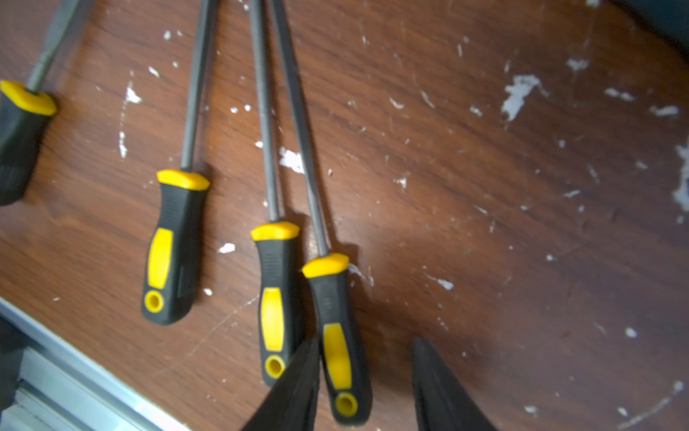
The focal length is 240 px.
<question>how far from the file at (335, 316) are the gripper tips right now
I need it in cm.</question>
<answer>1.9 cm</answer>
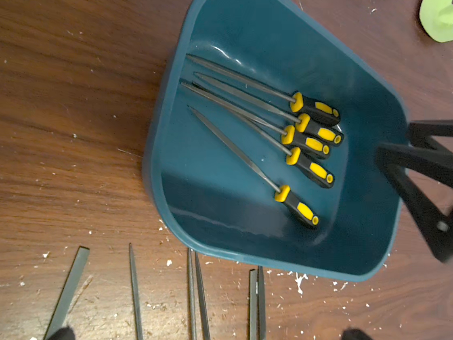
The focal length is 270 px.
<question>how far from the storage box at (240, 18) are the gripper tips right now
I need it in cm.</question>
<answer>19.9 cm</answer>
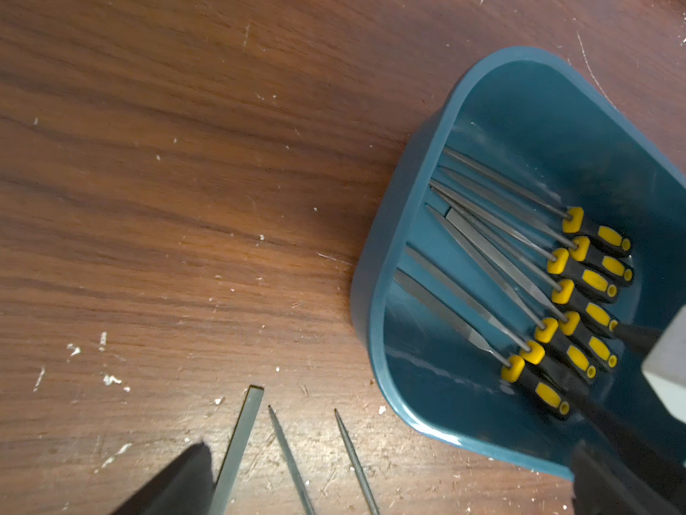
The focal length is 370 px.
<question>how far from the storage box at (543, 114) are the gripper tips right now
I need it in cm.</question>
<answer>17.7 cm</answer>
